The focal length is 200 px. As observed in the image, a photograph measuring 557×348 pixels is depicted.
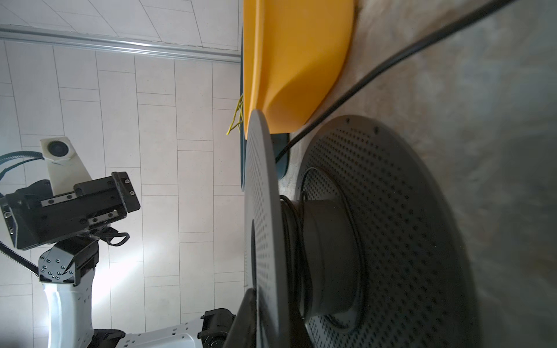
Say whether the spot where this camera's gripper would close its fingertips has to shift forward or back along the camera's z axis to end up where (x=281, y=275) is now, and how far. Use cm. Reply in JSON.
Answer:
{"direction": "back", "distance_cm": 3.6}

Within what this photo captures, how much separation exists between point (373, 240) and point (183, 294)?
864 mm

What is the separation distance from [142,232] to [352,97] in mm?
841

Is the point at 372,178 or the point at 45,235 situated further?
the point at 45,235

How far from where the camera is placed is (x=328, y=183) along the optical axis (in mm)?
161

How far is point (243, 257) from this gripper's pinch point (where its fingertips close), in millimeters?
747

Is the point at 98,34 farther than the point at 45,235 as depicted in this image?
Yes

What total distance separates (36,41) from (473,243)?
1.09 metres

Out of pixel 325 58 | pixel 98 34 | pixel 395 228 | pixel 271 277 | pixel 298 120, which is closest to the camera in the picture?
pixel 271 277

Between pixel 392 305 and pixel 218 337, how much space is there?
0.49 meters

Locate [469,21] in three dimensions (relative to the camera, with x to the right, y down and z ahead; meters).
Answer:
(0.068, -0.052, 0.067)

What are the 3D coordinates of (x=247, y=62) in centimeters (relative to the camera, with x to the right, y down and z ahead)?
(-2.9, -15.8, 26.3)

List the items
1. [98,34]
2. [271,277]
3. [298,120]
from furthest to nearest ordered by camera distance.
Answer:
1. [98,34]
2. [298,120]
3. [271,277]

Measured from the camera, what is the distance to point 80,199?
299 millimetres

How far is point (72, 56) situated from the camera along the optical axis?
2.159 feet

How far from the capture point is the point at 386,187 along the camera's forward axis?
100mm

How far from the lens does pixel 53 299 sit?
14.35 inches

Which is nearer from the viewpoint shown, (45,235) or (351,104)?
(351,104)

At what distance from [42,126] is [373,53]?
101.2 cm

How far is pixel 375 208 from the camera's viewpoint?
0.11 metres

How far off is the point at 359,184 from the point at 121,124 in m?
0.85

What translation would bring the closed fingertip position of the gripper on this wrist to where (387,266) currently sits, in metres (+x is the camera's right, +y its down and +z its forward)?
(0.062, -0.012, 0.006)

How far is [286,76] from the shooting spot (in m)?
0.13

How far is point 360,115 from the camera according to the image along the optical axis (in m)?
0.12

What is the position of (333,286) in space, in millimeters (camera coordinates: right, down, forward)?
(40, 58, 121)

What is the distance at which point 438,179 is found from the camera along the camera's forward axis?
0.08 metres

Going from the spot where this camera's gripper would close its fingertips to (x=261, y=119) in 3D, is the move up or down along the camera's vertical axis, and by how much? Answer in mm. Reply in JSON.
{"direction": "up", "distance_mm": 79}
